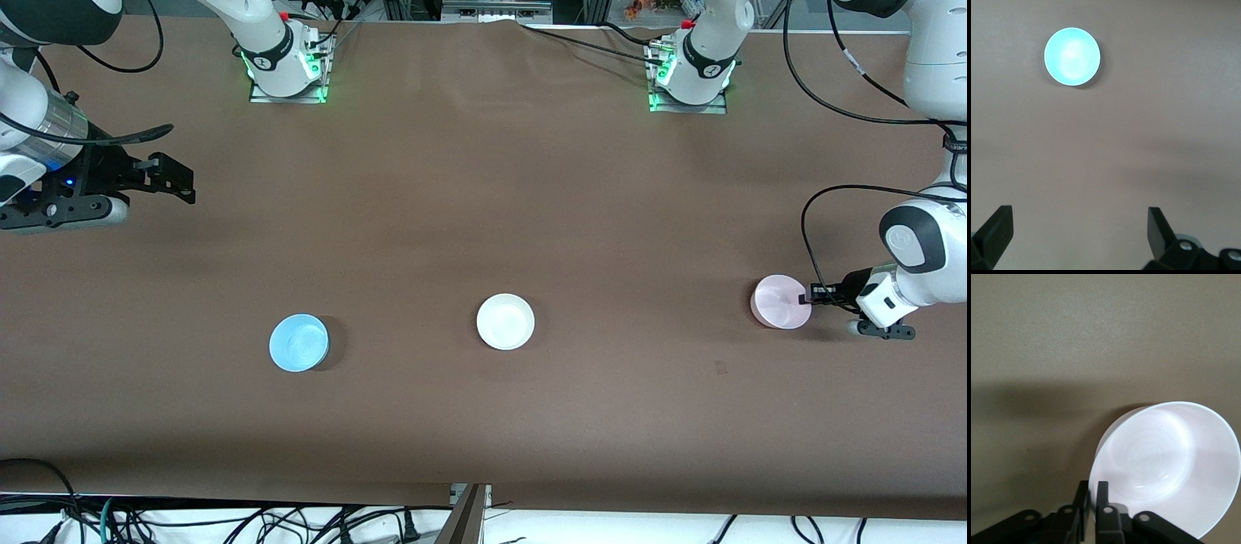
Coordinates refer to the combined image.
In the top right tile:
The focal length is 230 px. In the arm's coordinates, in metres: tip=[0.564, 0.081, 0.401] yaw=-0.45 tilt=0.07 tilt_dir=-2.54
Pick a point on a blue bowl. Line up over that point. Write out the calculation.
Blue bowl: at (1073, 56)
Where the gripper would land: (1097, 124)
Offset right in the image ≈ -0.051 m
Offset up in the image ≈ 0.161 m
Image right, in the arm's axes = (cos(yaw), sin(yaw)) = (cos(-0.45), sin(-0.45)) = (0.900, -0.435)
Image up, in the arm's axes = (-sin(yaw), cos(yaw)) = (0.435, 0.900)
Move = offset right × image right + offset up × image up = -0.051 × (0.900, -0.435) + 0.161 × (0.435, 0.900) = (0.024, 0.167) m
Goal = tip + move = (0.564, 0.081) + (0.024, 0.167) = (0.588, 0.248) m
Distance to move = √(0.024² + 0.167²) = 0.169 m
Lined up to begin with (within 0.02 m)? 0.169 ≥ 0.02, so no
